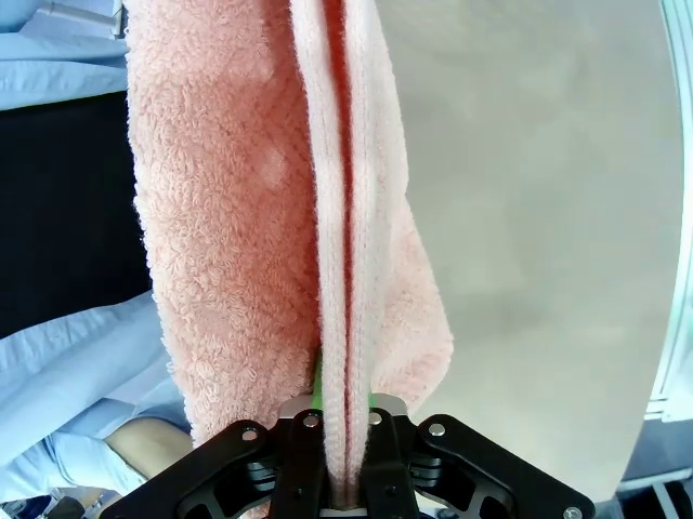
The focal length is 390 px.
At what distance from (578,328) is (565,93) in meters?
0.294

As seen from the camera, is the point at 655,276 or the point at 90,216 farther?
the point at 655,276

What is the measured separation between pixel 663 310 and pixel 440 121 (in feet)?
1.287

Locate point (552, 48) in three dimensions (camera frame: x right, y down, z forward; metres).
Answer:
(0.245, -0.258, 0.370)

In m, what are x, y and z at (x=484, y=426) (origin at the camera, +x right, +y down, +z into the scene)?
(0.199, 0.232, 0.510)

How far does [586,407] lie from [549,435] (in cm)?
6.9

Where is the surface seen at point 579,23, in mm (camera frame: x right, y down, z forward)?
(283, -294, 350)

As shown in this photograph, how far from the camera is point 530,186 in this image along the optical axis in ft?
1.384

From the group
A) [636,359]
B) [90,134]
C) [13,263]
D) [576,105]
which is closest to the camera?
[13,263]

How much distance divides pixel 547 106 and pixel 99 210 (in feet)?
1.682

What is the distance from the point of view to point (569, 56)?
368mm

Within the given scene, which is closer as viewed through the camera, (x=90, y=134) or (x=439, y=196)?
(x=90, y=134)

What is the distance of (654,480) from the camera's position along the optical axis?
131.7 centimetres

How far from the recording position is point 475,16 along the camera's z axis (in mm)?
385

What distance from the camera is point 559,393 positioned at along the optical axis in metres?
0.471

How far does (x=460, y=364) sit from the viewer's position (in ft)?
1.631

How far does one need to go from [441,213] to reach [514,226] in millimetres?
91

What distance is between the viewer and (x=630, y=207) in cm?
39.1

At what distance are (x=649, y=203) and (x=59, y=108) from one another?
2.249 feet

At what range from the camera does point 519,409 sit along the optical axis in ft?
1.611

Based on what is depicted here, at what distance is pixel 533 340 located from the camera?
1.522 ft

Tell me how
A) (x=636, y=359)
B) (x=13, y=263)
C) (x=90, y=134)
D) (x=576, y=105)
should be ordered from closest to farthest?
(x=13, y=263), (x=90, y=134), (x=576, y=105), (x=636, y=359)

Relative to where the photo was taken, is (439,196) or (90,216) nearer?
(90,216)
